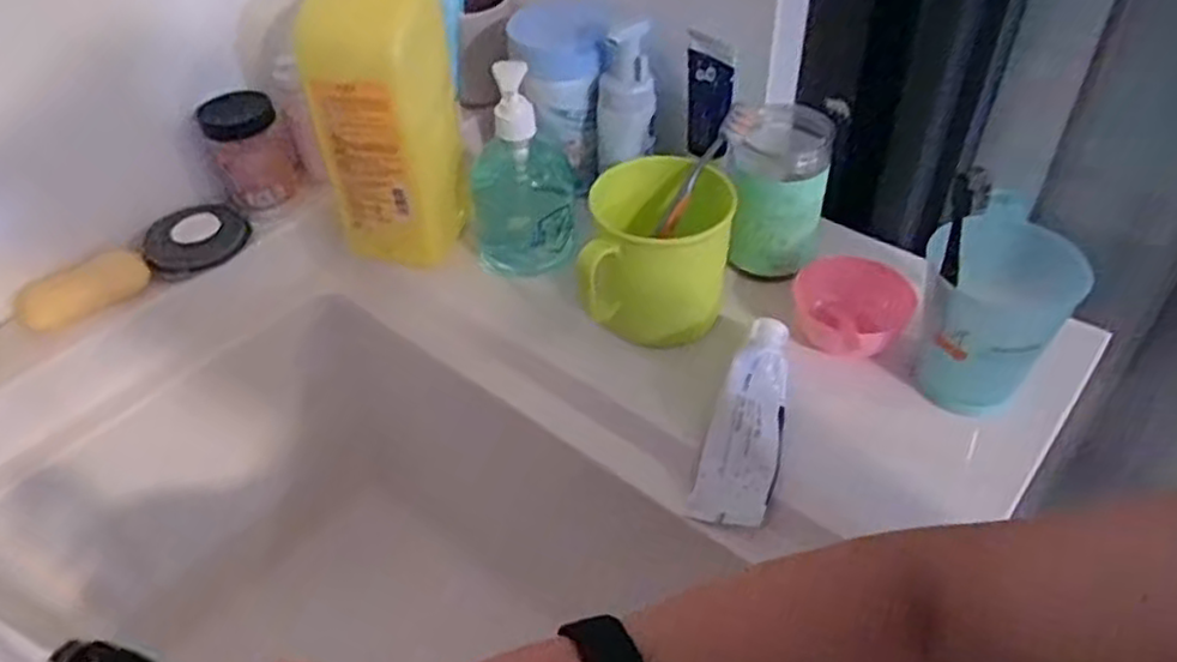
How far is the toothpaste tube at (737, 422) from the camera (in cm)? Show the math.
Endpoints: (781, 321), (720, 525)
Actual span ≈ 14.4 cm
Apparent span = √((781 - 720)² + (525 - 321)²) = 213 px
Focal length ≈ 840 px
Depth = focal length · actual span / apparent span = 840 · 14.4 / 213 = 56.8 cm
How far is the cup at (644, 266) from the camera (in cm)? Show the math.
Endpoints: (656, 155), (656, 348)
Actual span ≈ 14.1 cm
Apparent span = 348 - 155 = 193 px
Depth = focal length · actual span / apparent span = 840 · 14.1 / 193 = 61.4 cm
